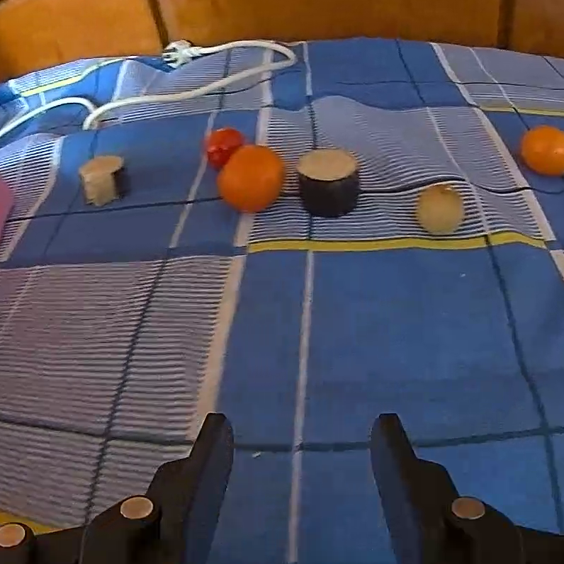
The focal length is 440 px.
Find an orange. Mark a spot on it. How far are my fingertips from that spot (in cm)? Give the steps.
Where the fingertips would meet: pixel (304, 427), depth ≈ 12.9 cm
Orange: pixel (249, 183), depth ≈ 22.6 cm
Ahead = object depth − fingertip depth = 22.6 − 12.9 = 9.7 cm
Right of the fingertips ≈ -2.9 cm
Down from the fingertips ≈ -10.3 cm
Straight-line distance = √(ahead² + right² + down²) = √(9.7² + (-2.9)² + (-10.3)²) = 14.4 cm
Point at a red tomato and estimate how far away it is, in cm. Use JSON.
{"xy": [222, 141], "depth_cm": 26.3}
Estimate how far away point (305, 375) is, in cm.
17.3
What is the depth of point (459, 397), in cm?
15.8
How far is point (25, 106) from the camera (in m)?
0.42
